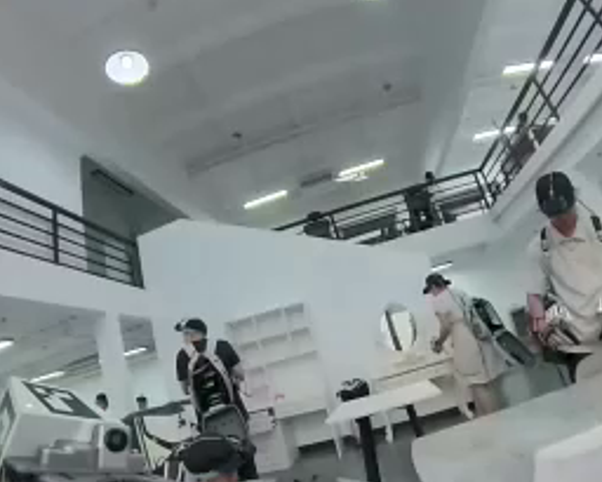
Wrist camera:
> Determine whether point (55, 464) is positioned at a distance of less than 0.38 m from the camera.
Yes.
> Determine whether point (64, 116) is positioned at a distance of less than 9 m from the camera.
Yes.
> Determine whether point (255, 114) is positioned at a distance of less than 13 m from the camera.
Yes.
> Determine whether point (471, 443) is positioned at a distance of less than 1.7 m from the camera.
Yes.
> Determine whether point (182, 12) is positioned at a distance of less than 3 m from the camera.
No.
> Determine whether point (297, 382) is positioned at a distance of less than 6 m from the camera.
Yes.
